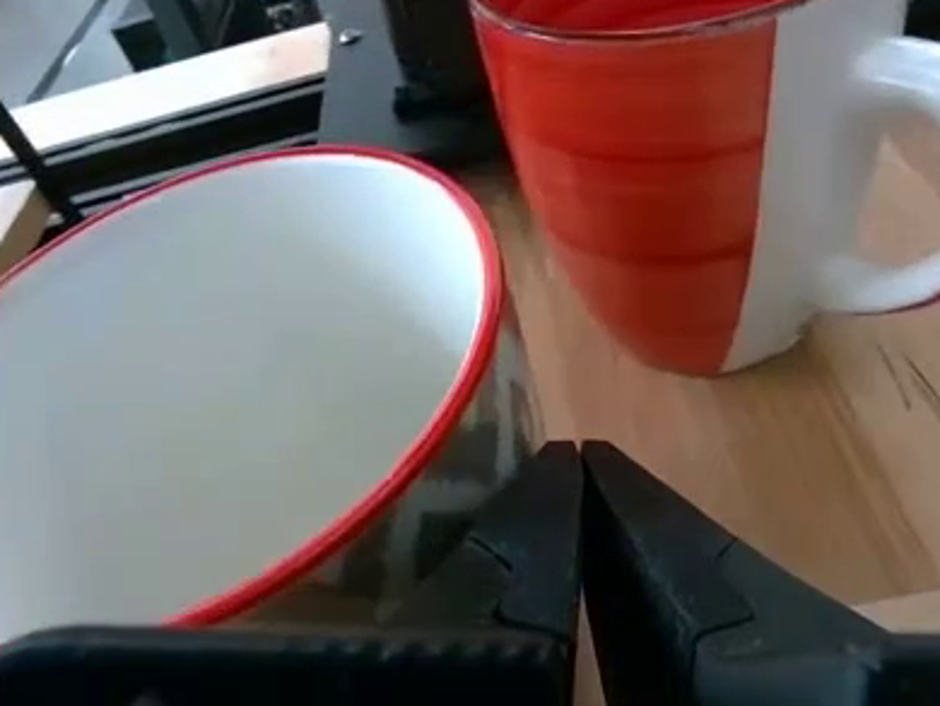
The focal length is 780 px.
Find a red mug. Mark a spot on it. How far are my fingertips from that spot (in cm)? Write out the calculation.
Where the fingertips would meet: at (586, 478), depth: about 11.0 cm
Red mug: at (705, 143), depth: about 14.4 cm
Ahead = object depth - fingertip depth = 14.4 - 11.0 = 3.4 cm
Right of the fingertips: about 2.5 cm
Down from the fingertips: about -5.6 cm
Distance = sqrt(ahead^2 + right^2 + down^2) = sqrt(3.4^2 + 2.5^2 + (-5.6)^2) = 7.0 cm
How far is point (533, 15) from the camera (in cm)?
18.3
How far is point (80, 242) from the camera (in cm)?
12.4
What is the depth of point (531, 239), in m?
0.268
